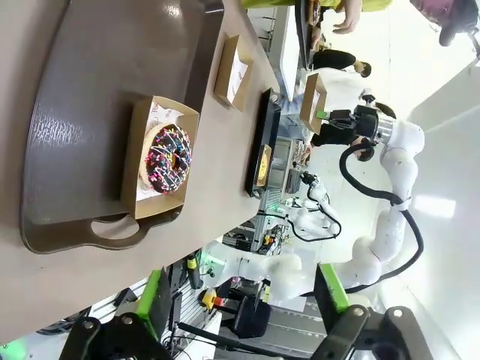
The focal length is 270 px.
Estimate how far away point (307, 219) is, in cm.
269.2
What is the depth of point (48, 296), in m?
0.215
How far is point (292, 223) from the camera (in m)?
2.703
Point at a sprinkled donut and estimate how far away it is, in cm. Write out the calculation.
Pixel: (166, 153)
Opposite edges: (162, 193), (170, 124)
Apparent span = √((170 − 162)² + (193 − 124)²) = 69 px
Physical span ≈ 9.0 cm
Distance = focal length × physical span ÷ apparent span = 270 × 9.0 ÷ 69 = 35.2 cm
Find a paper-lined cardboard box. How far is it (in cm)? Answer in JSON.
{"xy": [316, 91], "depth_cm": 67.1}
